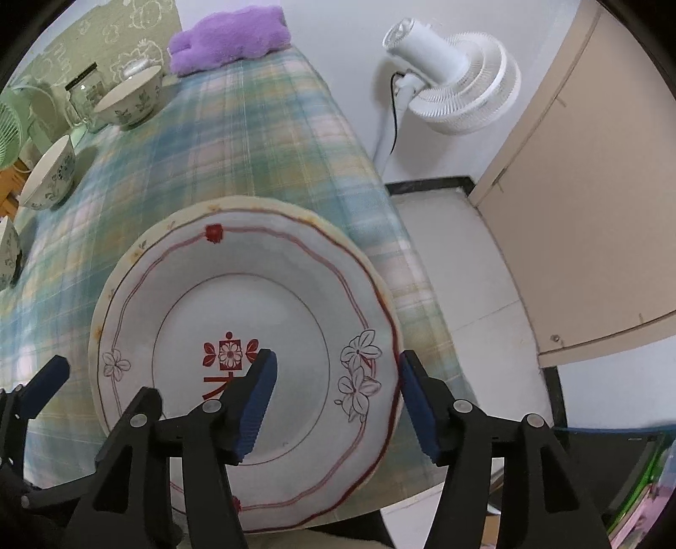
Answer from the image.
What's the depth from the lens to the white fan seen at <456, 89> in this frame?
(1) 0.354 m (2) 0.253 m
1
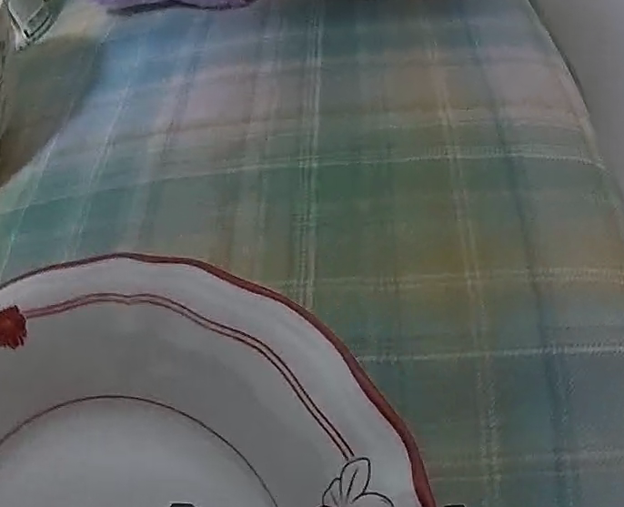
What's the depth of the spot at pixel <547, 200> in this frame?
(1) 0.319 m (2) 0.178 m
2
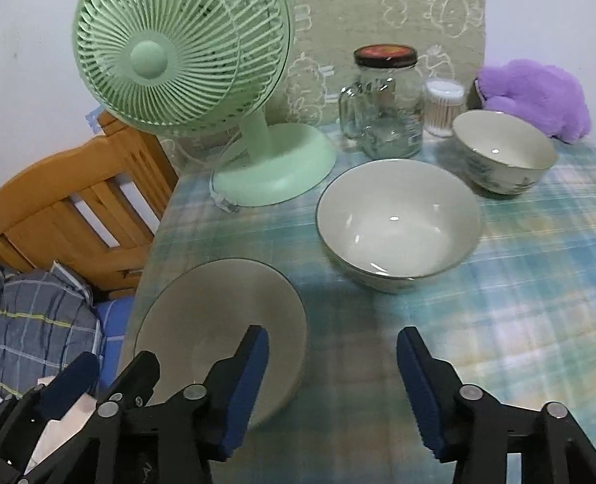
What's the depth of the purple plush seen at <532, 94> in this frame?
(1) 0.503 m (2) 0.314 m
2
